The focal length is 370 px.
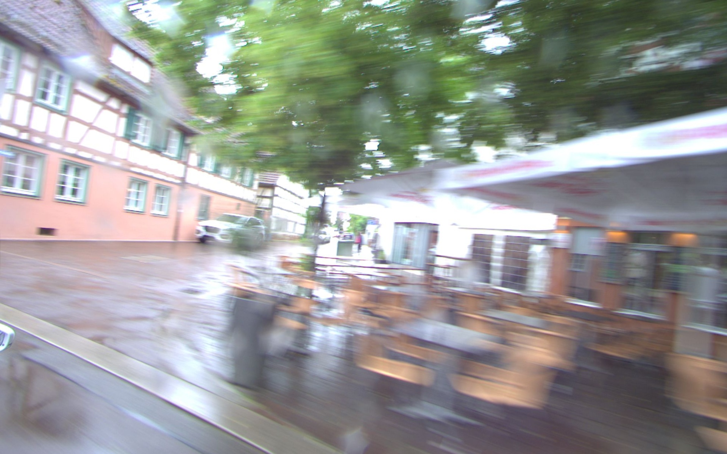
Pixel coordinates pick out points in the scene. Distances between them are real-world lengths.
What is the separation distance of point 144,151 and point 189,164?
283cm

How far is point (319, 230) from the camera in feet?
25.6

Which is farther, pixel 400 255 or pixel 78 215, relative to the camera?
pixel 400 255

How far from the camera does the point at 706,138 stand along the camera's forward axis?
2430mm

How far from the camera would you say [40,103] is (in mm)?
10918

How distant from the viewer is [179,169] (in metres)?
17.2

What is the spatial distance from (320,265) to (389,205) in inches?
103

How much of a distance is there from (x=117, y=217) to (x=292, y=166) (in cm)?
1160

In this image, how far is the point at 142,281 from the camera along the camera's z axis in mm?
7774

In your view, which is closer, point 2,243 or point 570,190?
point 570,190

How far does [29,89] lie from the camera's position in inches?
416

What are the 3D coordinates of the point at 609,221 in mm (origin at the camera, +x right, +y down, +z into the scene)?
(4252, -266, 6501)

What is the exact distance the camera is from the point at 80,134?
1225 cm

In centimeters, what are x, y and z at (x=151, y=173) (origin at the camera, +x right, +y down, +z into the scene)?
(-887, -254, 1553)

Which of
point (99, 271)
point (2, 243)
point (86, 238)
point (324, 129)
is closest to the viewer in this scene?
point (324, 129)

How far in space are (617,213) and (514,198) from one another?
252 centimetres

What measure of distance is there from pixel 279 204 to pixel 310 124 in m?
27.6

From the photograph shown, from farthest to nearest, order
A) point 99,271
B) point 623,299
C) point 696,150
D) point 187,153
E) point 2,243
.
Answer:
point 187,153 > point 2,243 > point 623,299 > point 99,271 > point 696,150

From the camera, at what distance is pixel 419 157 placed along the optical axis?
793 centimetres

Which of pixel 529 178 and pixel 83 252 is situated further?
pixel 83 252

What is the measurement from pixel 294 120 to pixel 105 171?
13122 millimetres

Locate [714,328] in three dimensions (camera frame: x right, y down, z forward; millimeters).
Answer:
(6937, 1742, 7425)

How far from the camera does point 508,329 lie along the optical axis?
39.0ft
